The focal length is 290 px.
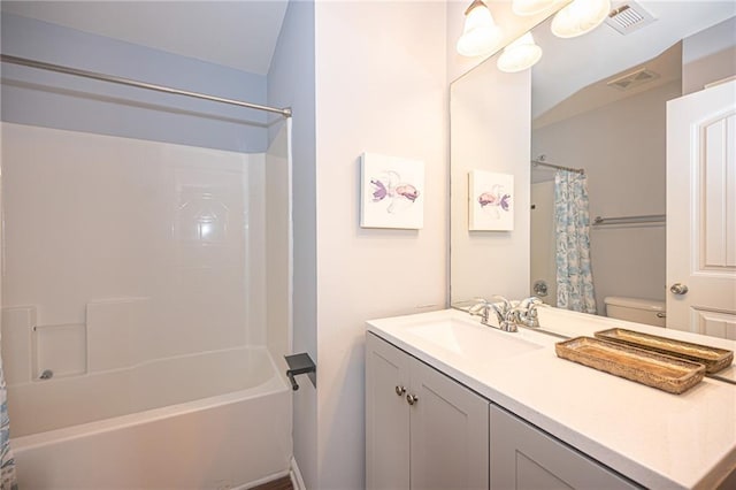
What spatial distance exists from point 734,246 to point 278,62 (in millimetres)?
2186

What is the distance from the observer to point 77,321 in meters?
1.79

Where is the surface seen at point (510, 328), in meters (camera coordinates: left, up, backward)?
(-0.53, -0.31, -1.07)

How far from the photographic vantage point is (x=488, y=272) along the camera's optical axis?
52.5 inches

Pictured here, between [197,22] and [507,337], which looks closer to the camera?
[507,337]

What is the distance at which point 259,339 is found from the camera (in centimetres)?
226

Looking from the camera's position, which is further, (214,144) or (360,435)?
(214,144)

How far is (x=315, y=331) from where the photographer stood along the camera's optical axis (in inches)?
47.5

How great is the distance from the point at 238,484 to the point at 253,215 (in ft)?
5.48

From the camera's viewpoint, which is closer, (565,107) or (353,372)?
(565,107)

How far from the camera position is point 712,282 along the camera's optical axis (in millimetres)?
713

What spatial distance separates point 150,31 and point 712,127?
8.77 ft

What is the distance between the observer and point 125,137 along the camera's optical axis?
1.90 metres

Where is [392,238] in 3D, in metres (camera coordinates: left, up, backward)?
(-0.11, 0.03, -1.33)

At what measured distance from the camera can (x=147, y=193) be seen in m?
1.96

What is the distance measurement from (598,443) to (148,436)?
1624 mm

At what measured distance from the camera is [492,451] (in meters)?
0.63

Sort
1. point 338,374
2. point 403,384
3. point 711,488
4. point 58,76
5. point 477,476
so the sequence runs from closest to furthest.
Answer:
point 711,488, point 477,476, point 403,384, point 338,374, point 58,76

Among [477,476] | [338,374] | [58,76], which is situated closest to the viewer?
[477,476]

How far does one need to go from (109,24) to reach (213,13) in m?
0.66

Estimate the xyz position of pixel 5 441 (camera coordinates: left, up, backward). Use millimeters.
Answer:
(1253, -677, -1001)

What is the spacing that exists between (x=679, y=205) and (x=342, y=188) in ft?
3.40

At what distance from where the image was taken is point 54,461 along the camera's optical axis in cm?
113
